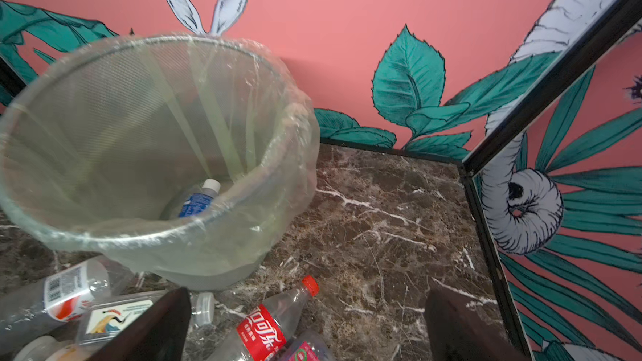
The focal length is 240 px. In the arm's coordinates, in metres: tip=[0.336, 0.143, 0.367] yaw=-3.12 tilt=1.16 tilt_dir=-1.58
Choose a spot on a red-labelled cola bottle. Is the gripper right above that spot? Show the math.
Red-labelled cola bottle: at (262, 332)
Where the gripper would land: (288, 360)
Error right in the image: about -0.037 m
Error up in the image: about 0.029 m
Image right, in the arm's axes = (cos(yaw), sin(yaw)) = (cos(-3.12), sin(-3.12)) = (-1.000, -0.022)
Image up, in the arm's axes = (-sin(yaw), cos(yaw)) = (0.022, -1.000)
Move = error right * image right + error up * image up = -0.037 * (-1.000, -0.022) + 0.029 * (0.022, -1.000) = (0.038, -0.028) m
Goal = tip + move = (0.336, 0.143) + (0.038, -0.028) = (0.374, 0.115) m
Length of the move = sqrt(0.038^2 + (-0.028)^2) = 0.047 m
Lined up (within 0.02 m)? 0.047 >= 0.02, so no
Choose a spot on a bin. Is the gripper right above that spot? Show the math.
Bin: at (111, 129)
Where the gripper would land: (288, 360)
Error right in the image: about -0.244 m
Error up in the image: about 0.223 m
Image right, in the arm's axes = (cos(yaw), sin(yaw)) = (cos(-3.12), sin(-3.12)) = (-1.000, -0.022)
Image up, in the arm's axes = (-sin(yaw), cos(yaw)) = (0.022, -1.000)
Move = error right * image right + error up * image up = -0.244 * (-1.000, -0.022) + 0.223 * (0.022, -1.000) = (0.249, -0.218) m
Goal = tip + move = (0.336, 0.143) + (0.249, -0.218) = (0.585, -0.075) m
Length of the move = sqrt(0.249^2 + (-0.218)^2) = 0.331 m
Lined up (within 0.02 m)? 0.331 >= 0.02, so no
